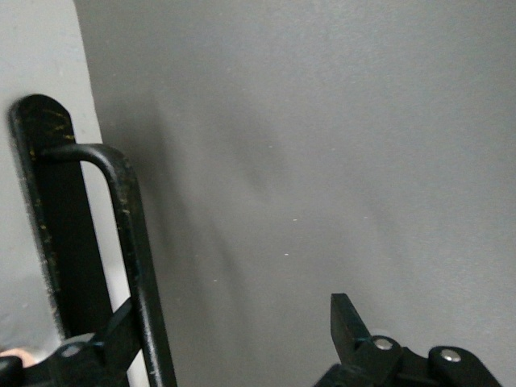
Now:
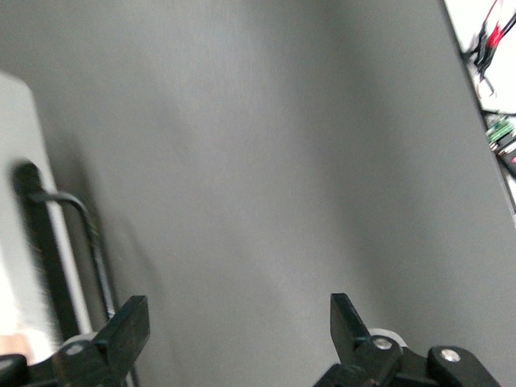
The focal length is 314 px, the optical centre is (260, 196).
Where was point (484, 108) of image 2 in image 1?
out of view
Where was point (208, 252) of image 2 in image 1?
[413, 224]
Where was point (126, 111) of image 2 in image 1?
[316, 32]
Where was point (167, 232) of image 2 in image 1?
[359, 194]
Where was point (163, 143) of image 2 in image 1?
[362, 72]
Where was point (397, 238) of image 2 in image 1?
out of view
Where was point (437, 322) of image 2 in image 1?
out of view
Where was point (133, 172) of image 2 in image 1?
[320, 113]
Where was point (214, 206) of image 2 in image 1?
[428, 160]
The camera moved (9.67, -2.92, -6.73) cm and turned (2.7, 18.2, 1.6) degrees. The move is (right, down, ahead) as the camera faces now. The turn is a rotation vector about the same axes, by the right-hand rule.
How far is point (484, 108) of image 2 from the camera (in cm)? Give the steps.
In image 1: out of view, so can't triangulate
Depth by eye ≈ 36.9 cm
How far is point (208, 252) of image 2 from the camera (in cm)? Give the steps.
In image 1: (413, 224)
Lens distortion: small
With the camera's turn undone = (413, 224) rotated by (-2.7, -18.2, -1.6) degrees = (304, 233)
Parallax in x = 304 − 208 = 96 px
Pixels from centre = 304 − 260 = 44 px
Depth = (focal length × move right − pixels from centre × move ahead) / parallax = (314 × 9.67 − 44 × (-6.73)) / 96 = (3036.38 − (-296.12)) / 96 = 3332.5 / 96 = 34.7 cm
